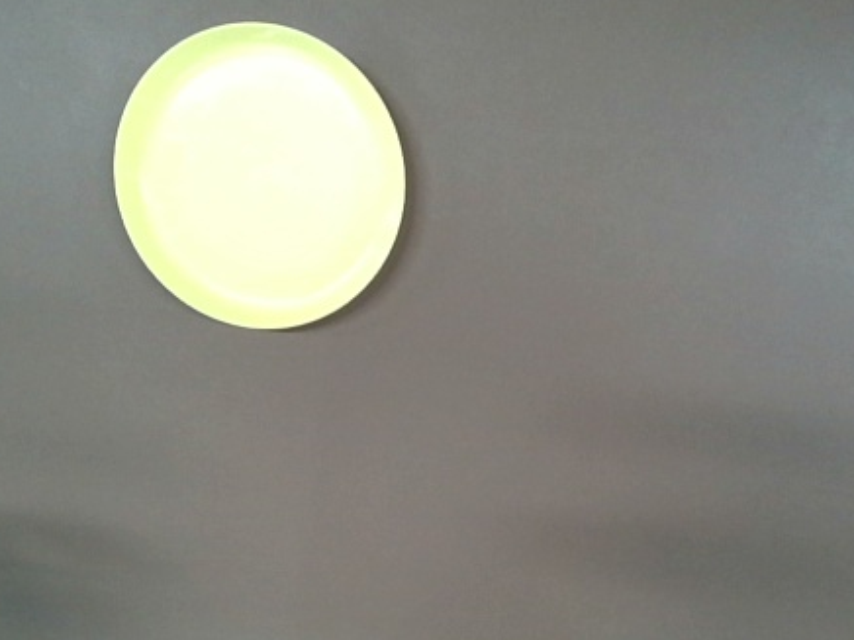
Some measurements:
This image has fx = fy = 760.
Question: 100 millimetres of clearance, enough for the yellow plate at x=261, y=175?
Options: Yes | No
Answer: No

